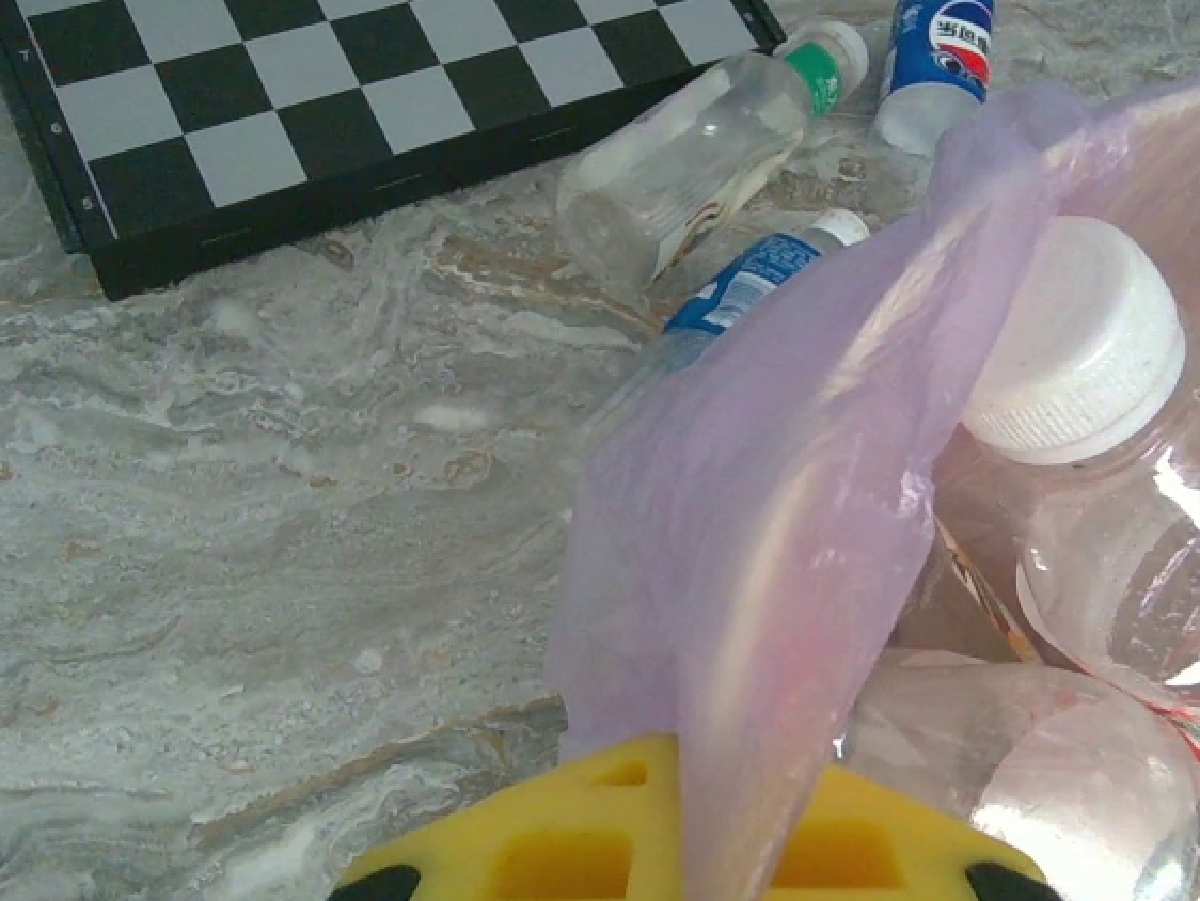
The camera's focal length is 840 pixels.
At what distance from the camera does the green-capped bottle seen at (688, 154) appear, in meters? 0.392 m.
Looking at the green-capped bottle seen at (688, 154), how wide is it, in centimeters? 6.4 cm.
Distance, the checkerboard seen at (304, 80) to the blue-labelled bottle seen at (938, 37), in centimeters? 32.4 cm.
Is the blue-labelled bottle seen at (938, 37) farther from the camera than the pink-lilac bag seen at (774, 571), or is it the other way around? The blue-labelled bottle.
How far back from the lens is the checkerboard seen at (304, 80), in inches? 15.1 in.
